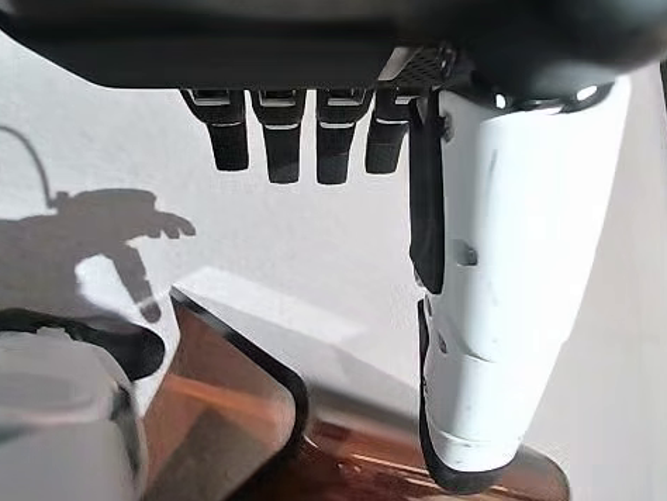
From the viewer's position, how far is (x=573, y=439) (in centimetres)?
110.6

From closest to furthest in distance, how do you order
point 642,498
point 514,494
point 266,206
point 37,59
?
point 514,494 → point 37,59 → point 266,206 → point 642,498

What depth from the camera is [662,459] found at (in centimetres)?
133.6

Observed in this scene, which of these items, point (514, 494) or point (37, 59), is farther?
point (37, 59)

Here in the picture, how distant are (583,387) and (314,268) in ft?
2.75

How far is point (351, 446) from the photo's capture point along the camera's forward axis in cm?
25.7

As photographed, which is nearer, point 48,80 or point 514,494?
point 514,494

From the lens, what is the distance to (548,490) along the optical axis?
1.237 feet

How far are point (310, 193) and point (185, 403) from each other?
339mm

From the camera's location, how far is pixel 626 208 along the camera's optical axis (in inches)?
55.98

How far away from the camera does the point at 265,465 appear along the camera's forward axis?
26.0 centimetres

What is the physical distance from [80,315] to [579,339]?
1.12 m

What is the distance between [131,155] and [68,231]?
0.12 m

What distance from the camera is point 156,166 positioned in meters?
0.56

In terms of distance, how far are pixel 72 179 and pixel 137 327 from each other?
0.19 metres

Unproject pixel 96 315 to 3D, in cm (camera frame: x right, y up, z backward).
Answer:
(-26.8, -7.3, -50.9)

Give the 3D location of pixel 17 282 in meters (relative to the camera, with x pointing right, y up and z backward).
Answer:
(-0.331, -0.033, -0.465)

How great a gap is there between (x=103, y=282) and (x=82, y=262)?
32 mm

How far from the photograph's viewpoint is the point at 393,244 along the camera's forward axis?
2.609 ft

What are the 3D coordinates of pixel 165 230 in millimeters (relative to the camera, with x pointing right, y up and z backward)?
(-212, 26, -560)

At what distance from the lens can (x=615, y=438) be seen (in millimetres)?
1212

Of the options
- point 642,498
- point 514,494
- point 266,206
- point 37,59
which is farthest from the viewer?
point 642,498

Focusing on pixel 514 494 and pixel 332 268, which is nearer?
pixel 514 494
